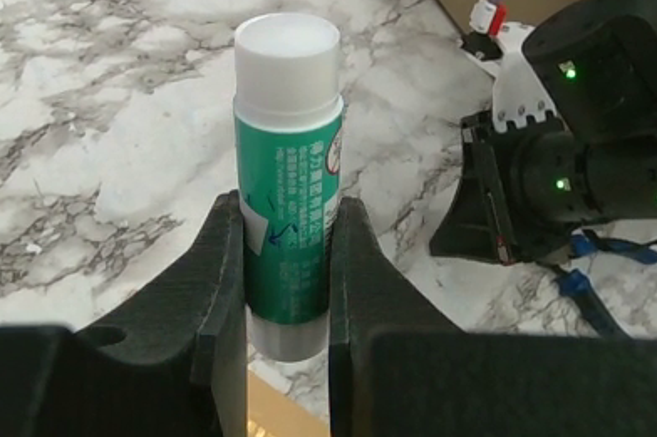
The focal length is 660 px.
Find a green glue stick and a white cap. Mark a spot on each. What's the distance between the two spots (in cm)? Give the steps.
Green glue stick: at (285, 106), depth ~ 10.8 cm
White cap: at (285, 51), depth ~ 10.4 cm
Offset across the image ~ 0.9 cm
Depth offset = 10.8 - 10.4 = 0.4 cm
Total distance = sqrt(offset across the image**2 + depth offset**2) = sqrt(0.9**2 + 0.4**2) = 1.0 cm
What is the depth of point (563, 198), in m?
0.387
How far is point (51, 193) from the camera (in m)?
0.411
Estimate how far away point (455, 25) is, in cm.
66.2
